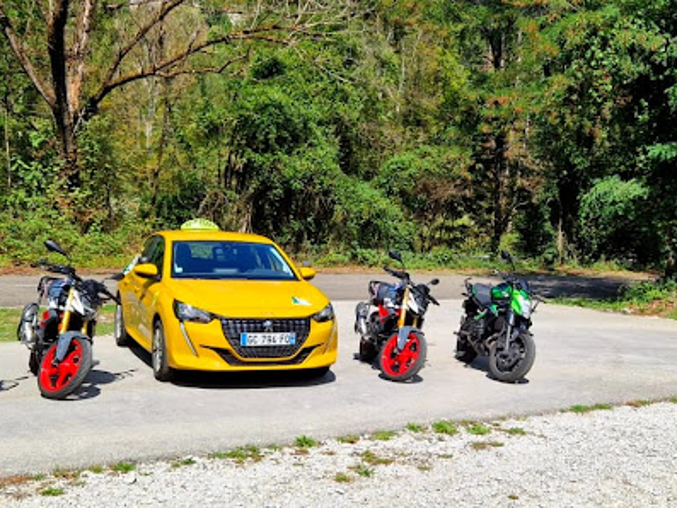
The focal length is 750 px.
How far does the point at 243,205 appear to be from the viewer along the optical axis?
2973 cm

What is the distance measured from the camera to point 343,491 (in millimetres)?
4770

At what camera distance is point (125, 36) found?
29.6m

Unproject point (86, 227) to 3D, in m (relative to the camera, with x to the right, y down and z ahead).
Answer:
(-8.24, -0.86, 23.82)

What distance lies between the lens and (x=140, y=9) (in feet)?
87.8

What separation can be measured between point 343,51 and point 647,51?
47.8ft

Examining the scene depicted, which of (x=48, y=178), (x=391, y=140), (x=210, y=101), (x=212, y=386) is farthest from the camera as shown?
(x=391, y=140)

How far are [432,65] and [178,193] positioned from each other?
14.1 m

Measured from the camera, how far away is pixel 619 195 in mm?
17879

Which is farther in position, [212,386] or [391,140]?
[391,140]

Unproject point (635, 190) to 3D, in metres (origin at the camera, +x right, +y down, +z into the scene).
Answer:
(6.78, -1.47, 17.83)

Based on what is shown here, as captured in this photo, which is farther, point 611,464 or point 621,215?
point 621,215

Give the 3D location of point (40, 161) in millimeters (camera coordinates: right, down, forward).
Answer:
(-10588, -3302, 25756)

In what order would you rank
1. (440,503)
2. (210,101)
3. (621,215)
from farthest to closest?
(210,101), (621,215), (440,503)

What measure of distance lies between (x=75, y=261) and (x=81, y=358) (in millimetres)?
16669

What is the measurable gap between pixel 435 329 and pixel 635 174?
8.73 metres

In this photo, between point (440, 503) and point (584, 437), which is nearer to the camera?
point (440, 503)

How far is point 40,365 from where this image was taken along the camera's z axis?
7.00m

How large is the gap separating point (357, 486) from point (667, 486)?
2.11 metres

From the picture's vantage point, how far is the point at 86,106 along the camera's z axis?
2440 cm

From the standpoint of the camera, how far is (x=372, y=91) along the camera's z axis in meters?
32.2

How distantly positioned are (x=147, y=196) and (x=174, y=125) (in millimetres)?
3817

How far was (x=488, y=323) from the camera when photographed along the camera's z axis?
9050 millimetres
